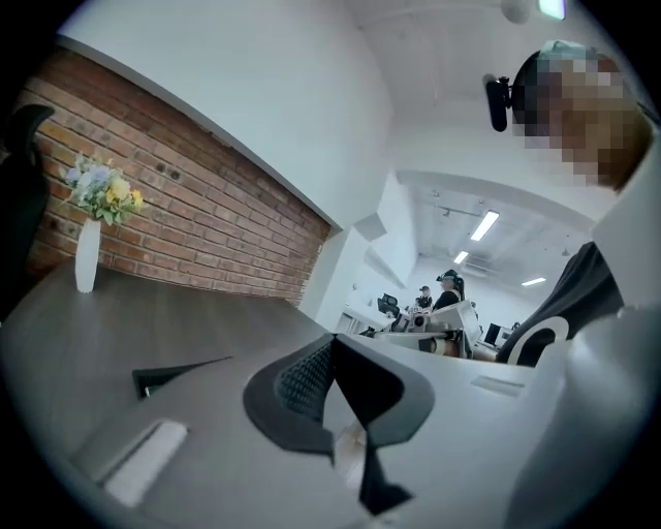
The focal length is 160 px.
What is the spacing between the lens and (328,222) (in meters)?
1.129

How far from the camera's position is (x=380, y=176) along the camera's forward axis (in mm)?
1111

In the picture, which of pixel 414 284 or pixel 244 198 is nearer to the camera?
pixel 244 198

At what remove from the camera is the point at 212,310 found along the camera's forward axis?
1.705ft

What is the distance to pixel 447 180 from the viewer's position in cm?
102.3

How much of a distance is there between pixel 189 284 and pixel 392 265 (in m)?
2.526

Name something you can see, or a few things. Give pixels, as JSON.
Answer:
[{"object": "container", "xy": [169, 373]}]

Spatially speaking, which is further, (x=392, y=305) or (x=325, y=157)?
(x=392, y=305)

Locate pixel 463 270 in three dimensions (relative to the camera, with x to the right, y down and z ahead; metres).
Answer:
(4.098, 0.257, 4.063)

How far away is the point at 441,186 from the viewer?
1123mm

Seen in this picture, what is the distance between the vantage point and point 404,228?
249.0 centimetres

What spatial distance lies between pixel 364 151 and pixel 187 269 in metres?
1.387

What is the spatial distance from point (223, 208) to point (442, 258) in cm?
538.0

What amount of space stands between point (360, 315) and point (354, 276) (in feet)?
1.442

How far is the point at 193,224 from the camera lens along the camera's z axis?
533mm

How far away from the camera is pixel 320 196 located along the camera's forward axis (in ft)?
2.961

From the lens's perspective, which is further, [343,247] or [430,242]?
[430,242]

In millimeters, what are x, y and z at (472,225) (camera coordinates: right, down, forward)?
(2792, -726, 2460)
